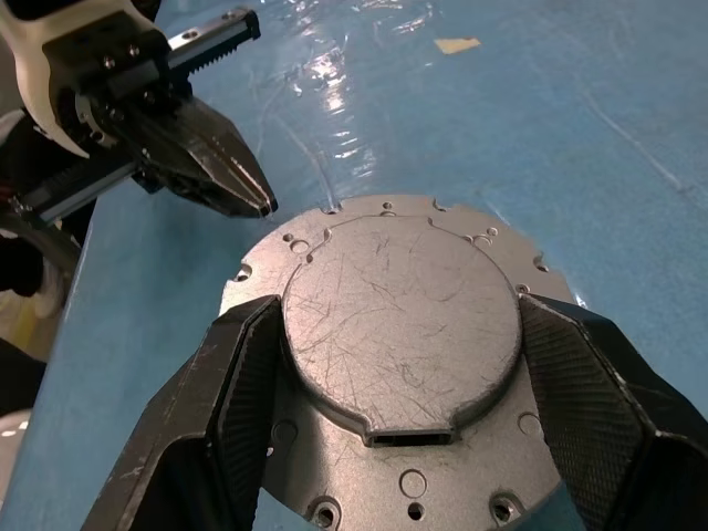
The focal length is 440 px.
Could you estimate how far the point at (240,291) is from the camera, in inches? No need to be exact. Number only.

4

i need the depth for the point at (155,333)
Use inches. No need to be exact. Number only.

8

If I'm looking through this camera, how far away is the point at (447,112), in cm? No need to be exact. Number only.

26

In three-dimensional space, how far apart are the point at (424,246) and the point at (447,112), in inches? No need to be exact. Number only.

7

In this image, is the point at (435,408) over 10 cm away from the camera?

nope

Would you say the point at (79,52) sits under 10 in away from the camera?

yep

